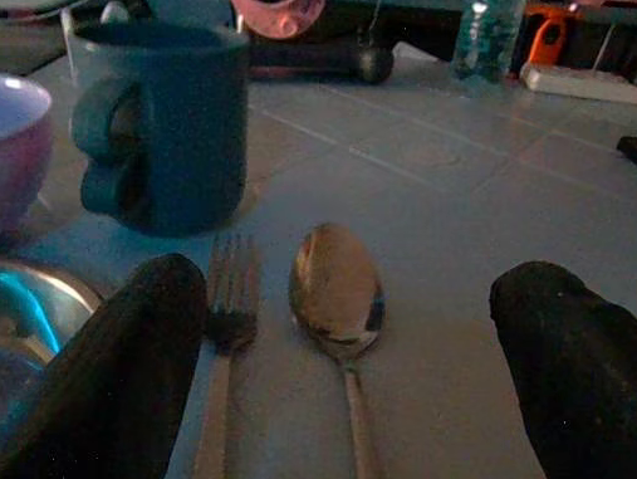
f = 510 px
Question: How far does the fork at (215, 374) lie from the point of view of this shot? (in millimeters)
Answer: 158

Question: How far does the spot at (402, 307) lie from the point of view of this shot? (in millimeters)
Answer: 199

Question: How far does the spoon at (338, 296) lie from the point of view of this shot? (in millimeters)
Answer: 186

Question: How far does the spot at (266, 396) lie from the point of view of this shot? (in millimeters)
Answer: 155

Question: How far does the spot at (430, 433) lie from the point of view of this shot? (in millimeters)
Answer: 148

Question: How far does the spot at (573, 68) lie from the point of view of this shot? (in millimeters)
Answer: 608

